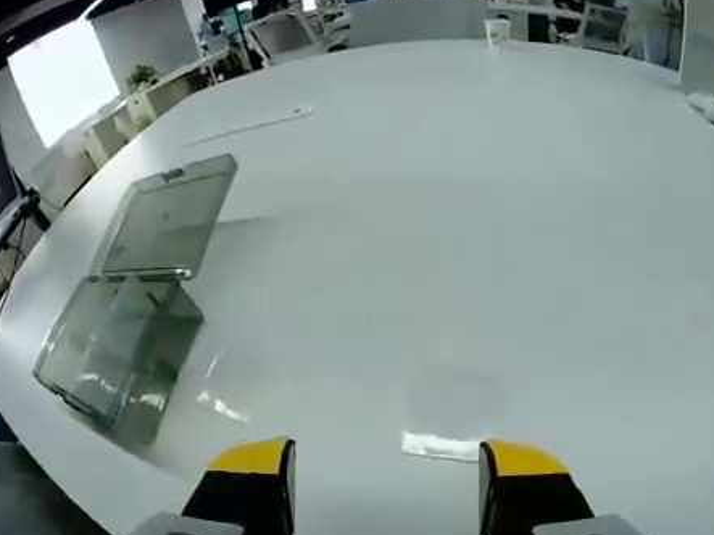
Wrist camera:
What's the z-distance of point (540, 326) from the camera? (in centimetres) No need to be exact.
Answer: It's 18 cm away.
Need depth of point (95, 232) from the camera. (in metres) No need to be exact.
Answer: It's 0.45 m away.
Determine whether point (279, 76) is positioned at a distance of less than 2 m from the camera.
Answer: Yes
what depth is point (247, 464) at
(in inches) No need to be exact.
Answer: Maybe 3 in.
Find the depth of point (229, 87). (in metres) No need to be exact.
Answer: 0.94 m, roughly.
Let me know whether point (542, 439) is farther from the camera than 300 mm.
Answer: No
